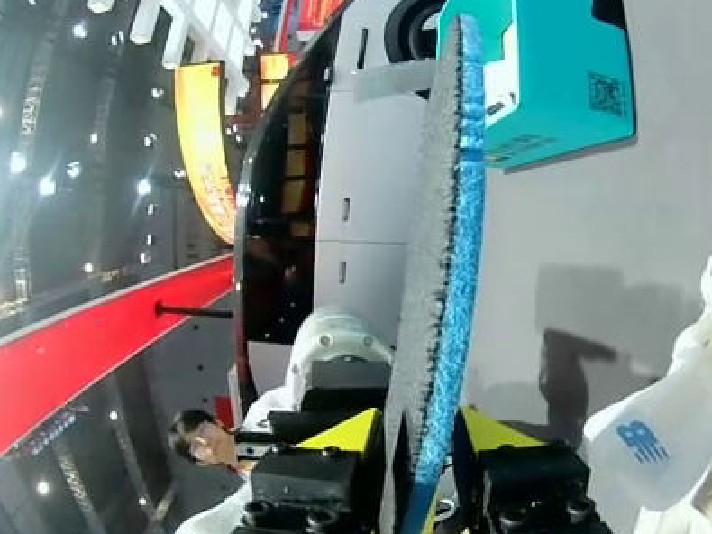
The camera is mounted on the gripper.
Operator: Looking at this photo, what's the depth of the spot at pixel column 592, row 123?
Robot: 29.9cm.
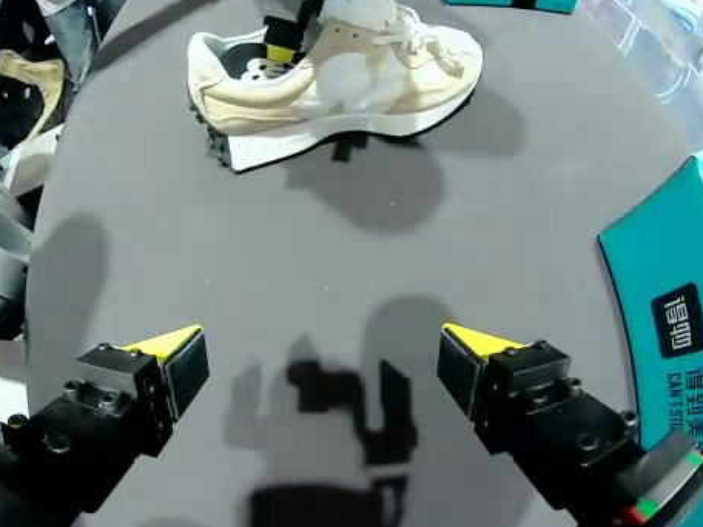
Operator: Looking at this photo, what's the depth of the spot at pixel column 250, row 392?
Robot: 22.3cm.
